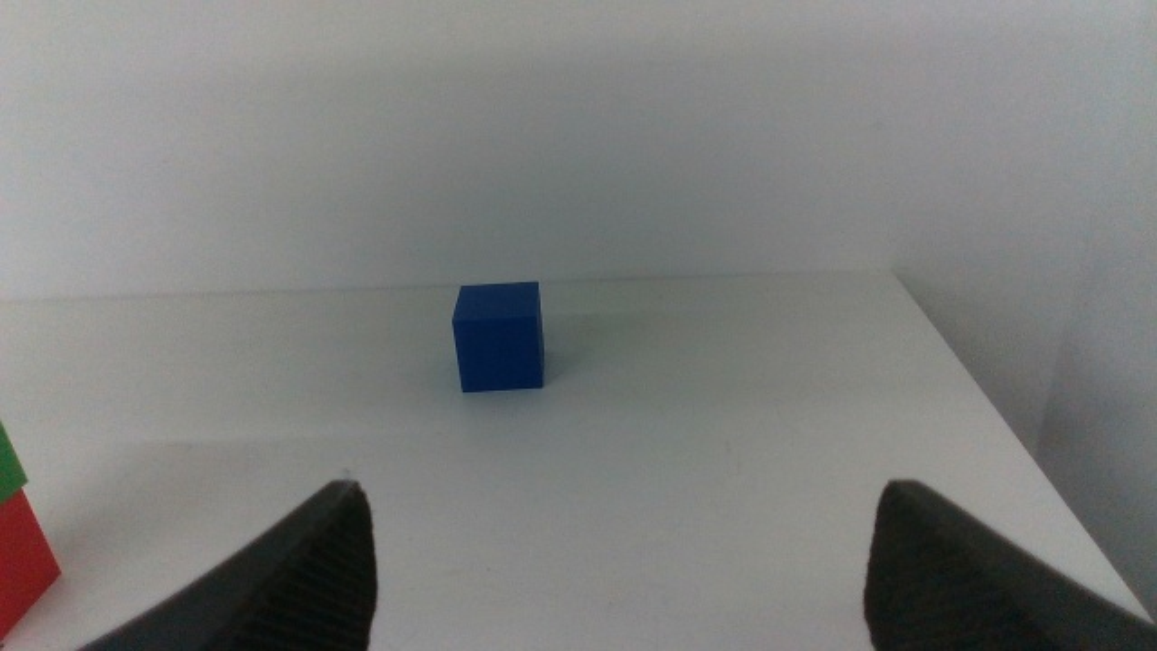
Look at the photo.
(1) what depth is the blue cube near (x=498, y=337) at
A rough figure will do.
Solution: around 49 centimetres
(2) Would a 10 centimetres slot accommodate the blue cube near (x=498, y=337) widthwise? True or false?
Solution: true
